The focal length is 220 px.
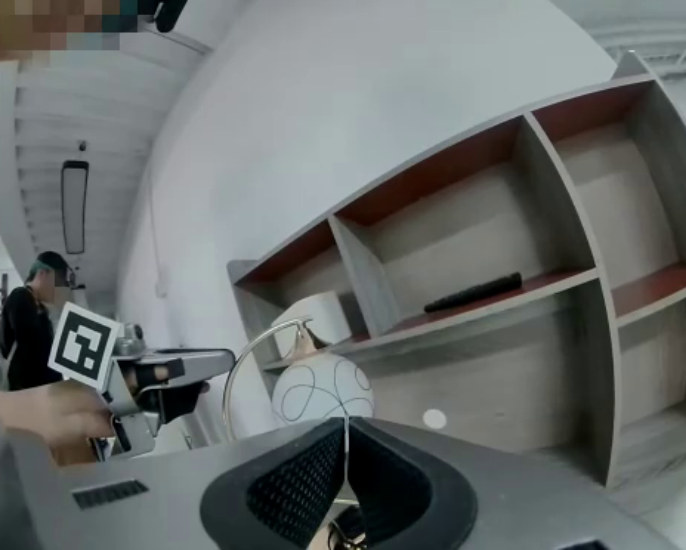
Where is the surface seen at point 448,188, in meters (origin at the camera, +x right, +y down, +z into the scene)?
(0.187, -0.160, 0.371)

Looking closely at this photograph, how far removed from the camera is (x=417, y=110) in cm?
40.4

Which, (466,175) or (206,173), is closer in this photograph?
(466,175)

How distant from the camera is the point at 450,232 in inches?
14.75

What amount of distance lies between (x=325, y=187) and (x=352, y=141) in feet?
0.40

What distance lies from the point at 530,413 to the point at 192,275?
1.22m

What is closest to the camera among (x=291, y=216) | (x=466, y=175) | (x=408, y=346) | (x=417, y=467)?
(x=417, y=467)

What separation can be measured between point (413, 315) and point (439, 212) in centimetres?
20.0

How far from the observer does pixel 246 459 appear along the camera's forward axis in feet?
0.20

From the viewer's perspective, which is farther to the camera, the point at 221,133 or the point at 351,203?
the point at 221,133

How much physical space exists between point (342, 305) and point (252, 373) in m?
0.46

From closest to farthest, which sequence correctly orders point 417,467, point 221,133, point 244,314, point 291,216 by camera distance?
point 417,467
point 244,314
point 291,216
point 221,133

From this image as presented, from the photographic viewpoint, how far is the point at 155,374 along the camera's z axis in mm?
182

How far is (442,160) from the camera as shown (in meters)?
0.29

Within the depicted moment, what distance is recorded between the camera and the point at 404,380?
41.7 centimetres

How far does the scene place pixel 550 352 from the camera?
27.6cm

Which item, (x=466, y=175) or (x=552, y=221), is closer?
(x=552, y=221)

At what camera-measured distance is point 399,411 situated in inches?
16.62

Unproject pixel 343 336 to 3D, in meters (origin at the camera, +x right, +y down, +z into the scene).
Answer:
(0.001, 0.120, 0.427)

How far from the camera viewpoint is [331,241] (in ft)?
1.58

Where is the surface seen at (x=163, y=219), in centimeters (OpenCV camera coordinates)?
(-105.3, -35.1, 112.7)

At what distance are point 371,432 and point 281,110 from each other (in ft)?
2.62

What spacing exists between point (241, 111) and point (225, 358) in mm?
883
